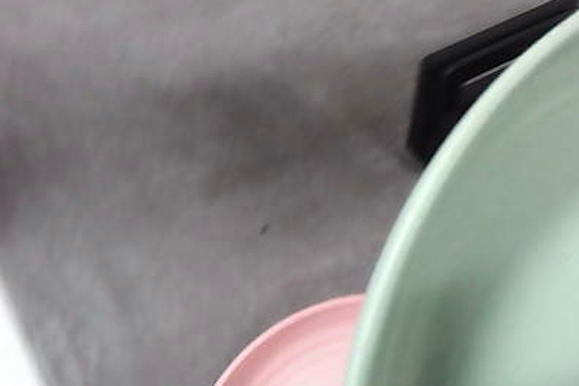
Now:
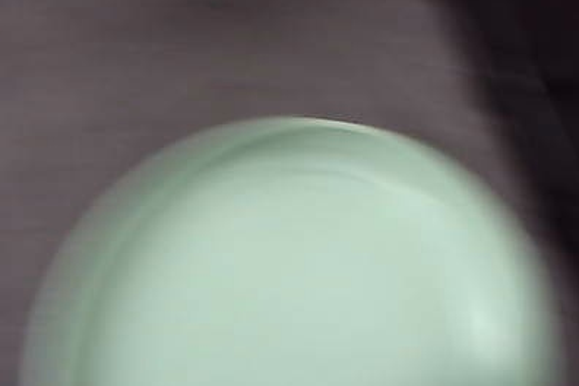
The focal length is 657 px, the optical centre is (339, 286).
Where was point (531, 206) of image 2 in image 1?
hidden
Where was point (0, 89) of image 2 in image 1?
[131, 317]
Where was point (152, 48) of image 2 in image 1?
[236, 270]
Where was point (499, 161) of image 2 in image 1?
hidden
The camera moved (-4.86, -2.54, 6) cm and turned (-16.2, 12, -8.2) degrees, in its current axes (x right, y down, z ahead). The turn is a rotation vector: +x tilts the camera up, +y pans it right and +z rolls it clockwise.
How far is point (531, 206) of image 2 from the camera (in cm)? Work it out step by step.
Match in image 1: hidden, so can't triangulate
Depth ≈ 33.5 cm
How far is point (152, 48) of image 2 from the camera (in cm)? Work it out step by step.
Match in image 1: (236, 270)
Lens distortion: small
With the camera's turn undone = (236, 270) rotated by (16.2, -12, 8.2) degrees = (96, 43)
Parallax in x = 96 − 152 = -56 px
Pixels from centre = 96 − 339 = -243 px
Depth = (focal length × move right − pixels from centre × move ahead) / parallax = (657 × (-4.86) − (-243) × 6) / (-56) = (-3193.02 − (-1458)) / (-56) = -1735.02 / (-56) = 31.0 cm
